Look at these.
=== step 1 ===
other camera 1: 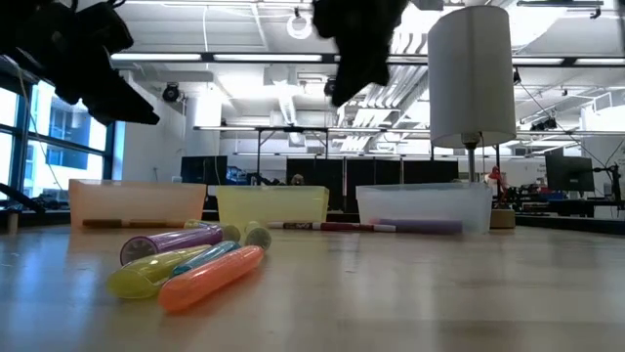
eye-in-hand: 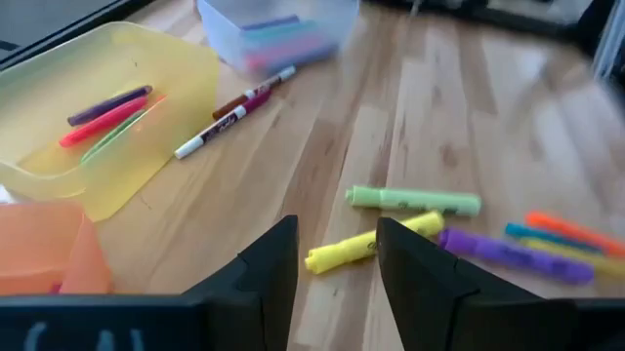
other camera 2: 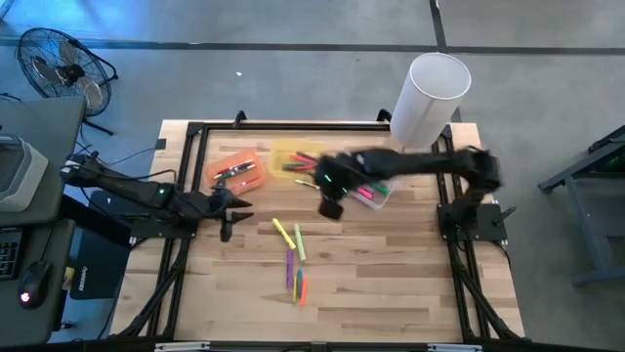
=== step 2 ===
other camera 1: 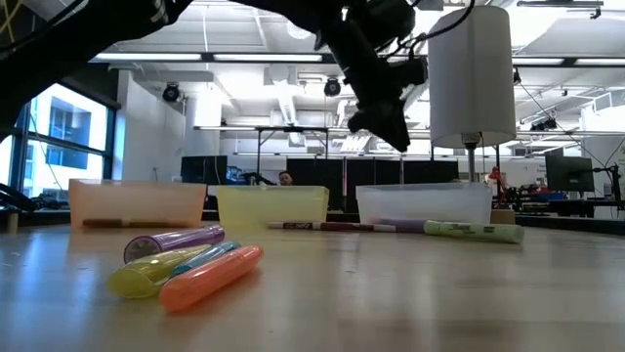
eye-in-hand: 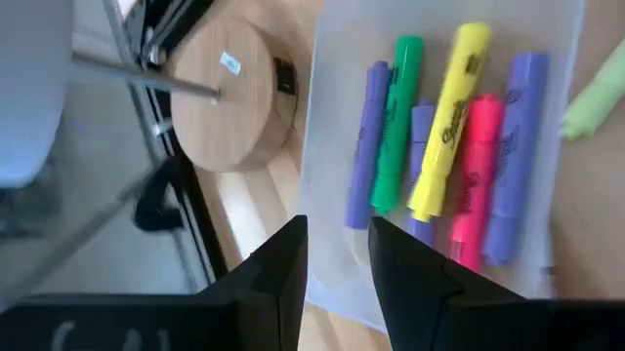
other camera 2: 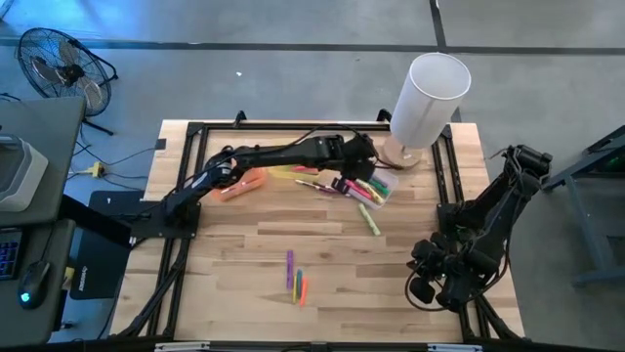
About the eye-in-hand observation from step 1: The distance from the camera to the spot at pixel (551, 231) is 28.4 centimeters.
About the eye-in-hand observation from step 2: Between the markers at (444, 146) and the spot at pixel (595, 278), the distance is 10.1 centimeters.
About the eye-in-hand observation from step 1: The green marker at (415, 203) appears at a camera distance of 27.9 centimeters.
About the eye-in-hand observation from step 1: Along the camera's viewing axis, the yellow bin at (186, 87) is 27.2 centimeters out.
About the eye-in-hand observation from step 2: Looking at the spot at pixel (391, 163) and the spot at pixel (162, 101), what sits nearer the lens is the spot at pixel (391, 163).
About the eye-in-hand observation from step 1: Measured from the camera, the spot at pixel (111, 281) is 21.8 centimeters away.
